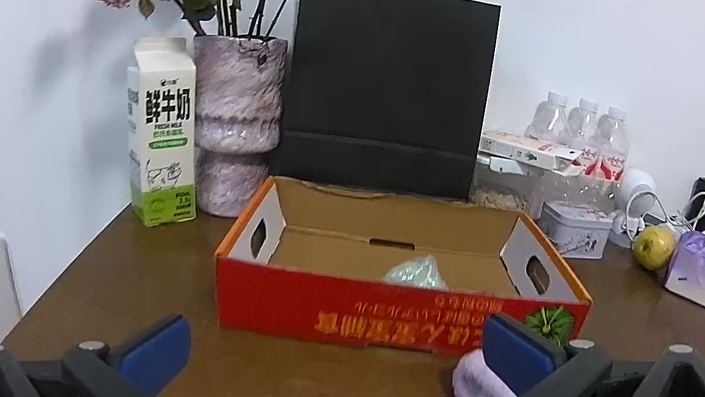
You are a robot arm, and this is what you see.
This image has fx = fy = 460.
Which of the two, the black paper bag at 388,76 or the vase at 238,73, is physically smaller?

The vase

I need the vase at the black paper bag at 388,76. Do I move it left or right in the picture?

Right

Is the milk carton at 163,73 on the right-hand or left-hand side of the cardboard box at 306,256 in this picture?

Left

